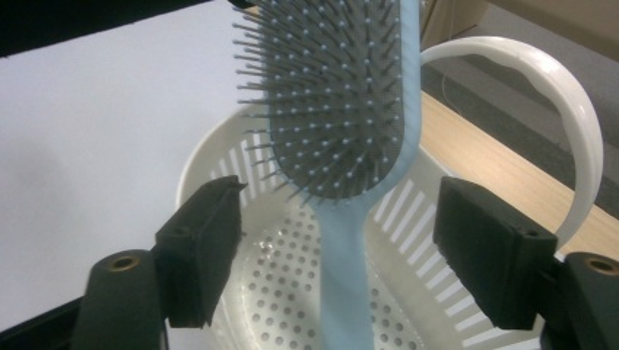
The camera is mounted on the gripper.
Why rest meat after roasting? Resting lets the juices settle so that less is lost when the meat is cut.
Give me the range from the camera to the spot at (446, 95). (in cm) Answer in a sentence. The spot at (446, 95) has a depth from the camera of 149.6 centimetres.
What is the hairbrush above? A white plastic basket
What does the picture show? A robot gripper's view of a light blue hairbrush over a white plastic basket.
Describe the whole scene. A light blue paddle hairbrush with grey bristles is upright between two dark gripper fingers, over a white plastic basket with holes and slots. The basket has a curved white handle and sits by a white surface and a light wood surface.
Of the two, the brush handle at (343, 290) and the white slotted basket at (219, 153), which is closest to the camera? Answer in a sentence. In the depth comparison of the brush handle at (343, 290) and the white slotted basket at (219, 153), the closer one is the brush handle.
